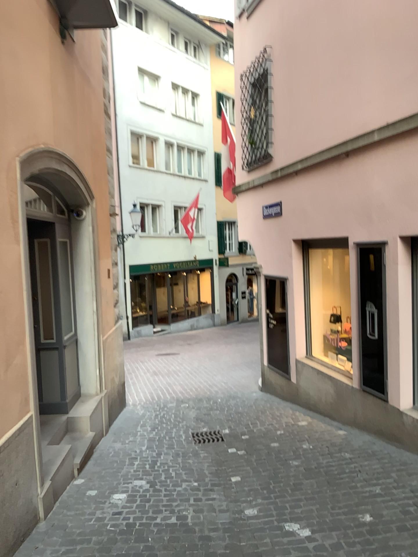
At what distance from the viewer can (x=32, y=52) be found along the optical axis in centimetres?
373

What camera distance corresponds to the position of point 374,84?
468 centimetres

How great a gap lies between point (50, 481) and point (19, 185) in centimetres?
233

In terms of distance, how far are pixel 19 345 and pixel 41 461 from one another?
106cm

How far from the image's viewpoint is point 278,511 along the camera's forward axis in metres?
3.47

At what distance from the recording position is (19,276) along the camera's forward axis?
3.21m

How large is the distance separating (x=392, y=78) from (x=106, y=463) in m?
4.63

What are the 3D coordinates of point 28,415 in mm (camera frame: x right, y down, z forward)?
(-1253, 958, 3219)

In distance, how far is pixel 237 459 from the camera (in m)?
4.61

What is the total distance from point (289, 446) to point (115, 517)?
2.11m

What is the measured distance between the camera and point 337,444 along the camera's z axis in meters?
4.86

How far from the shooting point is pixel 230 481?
4086mm

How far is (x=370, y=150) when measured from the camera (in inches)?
188

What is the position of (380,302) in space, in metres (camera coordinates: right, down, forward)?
(1.76, 0.26, 4.79)

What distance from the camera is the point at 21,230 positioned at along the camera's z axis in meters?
3.21

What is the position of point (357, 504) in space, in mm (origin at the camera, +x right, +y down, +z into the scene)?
(1094, 1695, 3467)

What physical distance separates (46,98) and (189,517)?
3596 millimetres
